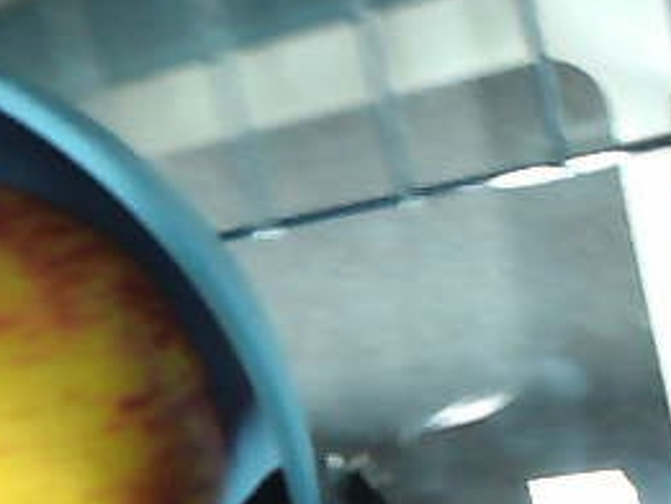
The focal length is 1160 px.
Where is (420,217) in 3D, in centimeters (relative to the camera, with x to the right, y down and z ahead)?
(1.8, -0.8, 25.1)

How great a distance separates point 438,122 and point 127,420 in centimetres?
13.7

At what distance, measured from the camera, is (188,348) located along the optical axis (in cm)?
13.9

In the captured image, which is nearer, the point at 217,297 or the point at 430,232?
the point at 217,297

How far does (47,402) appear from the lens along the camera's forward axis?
0.396 ft

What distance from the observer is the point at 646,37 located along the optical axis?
0.190m

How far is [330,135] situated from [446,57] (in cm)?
5.3

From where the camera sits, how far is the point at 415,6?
20.6 centimetres

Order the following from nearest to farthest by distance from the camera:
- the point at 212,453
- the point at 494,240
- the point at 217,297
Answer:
the point at 217,297 < the point at 212,453 < the point at 494,240

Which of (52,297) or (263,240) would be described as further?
(263,240)

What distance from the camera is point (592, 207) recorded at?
0.784 ft

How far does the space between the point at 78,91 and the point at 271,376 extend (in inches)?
5.39

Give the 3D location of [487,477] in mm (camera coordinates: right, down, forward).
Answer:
(34, 50, 259)

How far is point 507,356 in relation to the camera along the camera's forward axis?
0.824 feet

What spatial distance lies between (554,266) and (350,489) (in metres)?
0.131

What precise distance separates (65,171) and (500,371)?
13.7 centimetres

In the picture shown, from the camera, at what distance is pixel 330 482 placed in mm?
126

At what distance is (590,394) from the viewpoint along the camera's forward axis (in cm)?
24.7

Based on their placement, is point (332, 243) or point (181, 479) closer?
point (181, 479)

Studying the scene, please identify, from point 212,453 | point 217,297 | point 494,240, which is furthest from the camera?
point 494,240

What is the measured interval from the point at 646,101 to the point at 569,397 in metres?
0.080

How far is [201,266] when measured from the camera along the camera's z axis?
4.40 inches

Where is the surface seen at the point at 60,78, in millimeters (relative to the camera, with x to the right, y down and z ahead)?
(-56, -35, 235)
